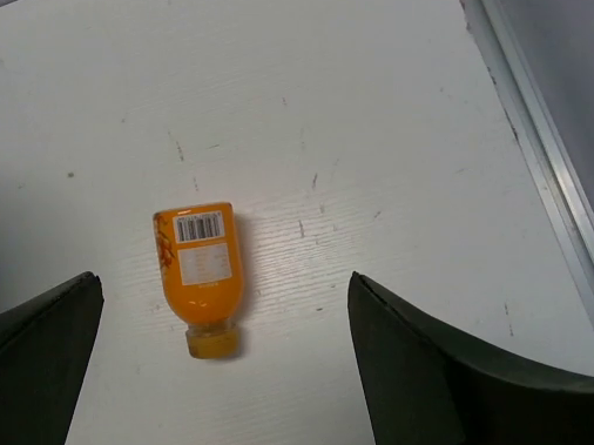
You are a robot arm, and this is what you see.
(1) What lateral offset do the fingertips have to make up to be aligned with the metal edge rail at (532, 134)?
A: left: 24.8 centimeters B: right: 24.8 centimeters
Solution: B
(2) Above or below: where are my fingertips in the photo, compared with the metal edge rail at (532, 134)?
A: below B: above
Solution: A
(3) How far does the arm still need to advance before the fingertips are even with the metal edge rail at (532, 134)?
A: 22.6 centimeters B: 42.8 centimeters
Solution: A
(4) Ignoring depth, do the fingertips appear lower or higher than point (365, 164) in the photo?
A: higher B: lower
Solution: B
